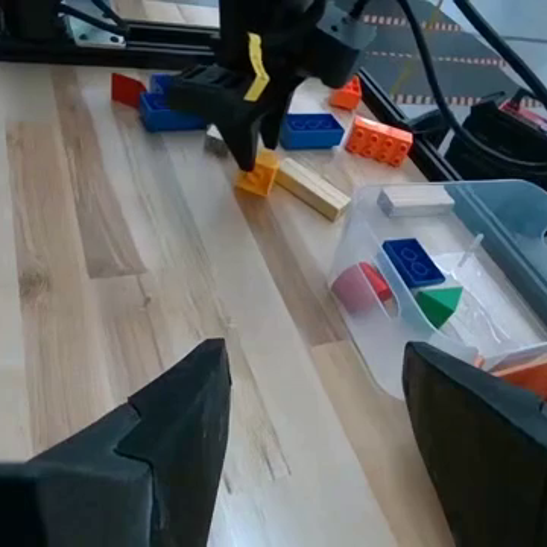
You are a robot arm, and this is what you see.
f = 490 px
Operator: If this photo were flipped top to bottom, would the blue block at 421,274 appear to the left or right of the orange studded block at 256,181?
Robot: Right.
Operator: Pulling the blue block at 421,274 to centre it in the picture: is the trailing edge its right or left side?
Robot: Right.
